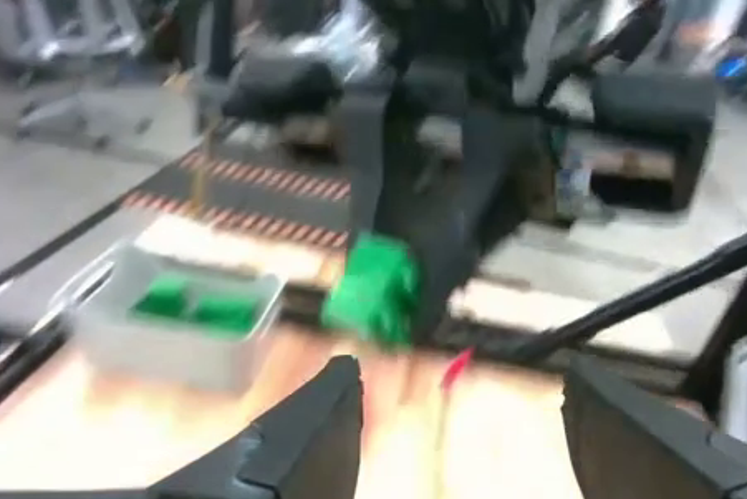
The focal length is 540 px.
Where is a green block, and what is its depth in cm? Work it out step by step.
Position in the image: (371, 300)
Edge pixels: (362, 338), (387, 239)
Apparent size = √((387 - 362)² + (338 - 239)²) = 102 px
True size ≈ 3.6 cm
Depth = focal length · true size / apparent size = 540 · 3.6 / 102 = 19.1 cm
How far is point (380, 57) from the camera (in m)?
0.206
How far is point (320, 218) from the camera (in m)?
2.583
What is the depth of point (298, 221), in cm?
252.8
